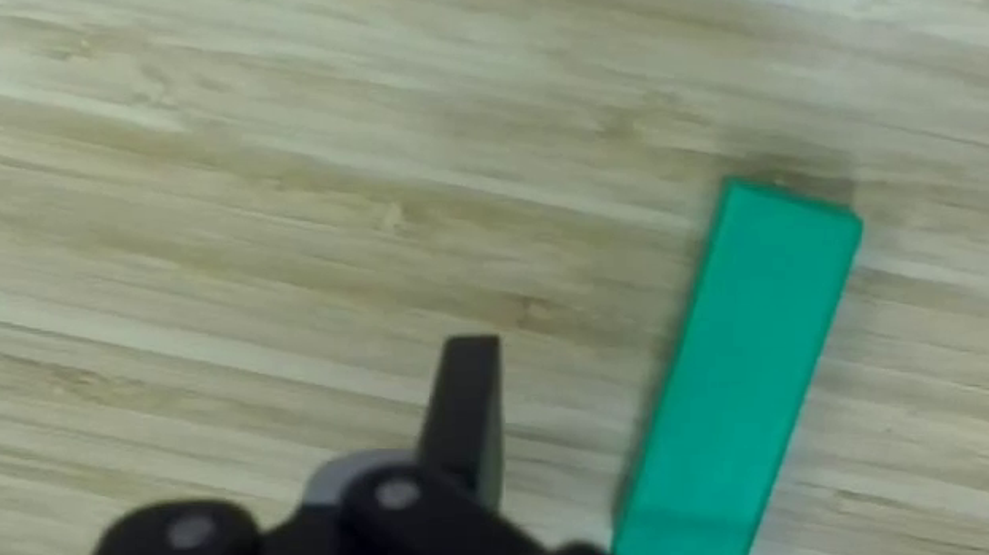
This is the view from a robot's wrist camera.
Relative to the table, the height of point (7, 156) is 0.0 cm.
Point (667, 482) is 1.9 cm above the table.
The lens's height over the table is 25.1 cm.
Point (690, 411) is 2.0 cm above the table.
